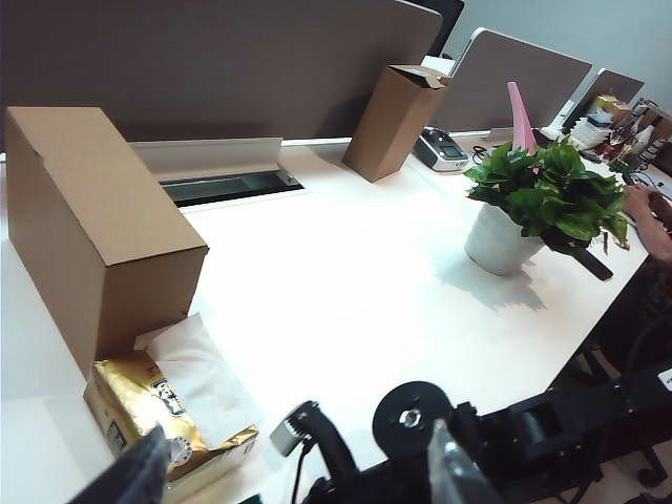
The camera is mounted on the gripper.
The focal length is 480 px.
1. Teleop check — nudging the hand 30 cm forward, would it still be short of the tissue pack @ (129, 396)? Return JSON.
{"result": false}
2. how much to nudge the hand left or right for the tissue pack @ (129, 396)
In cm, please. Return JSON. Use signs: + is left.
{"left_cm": 18.2}
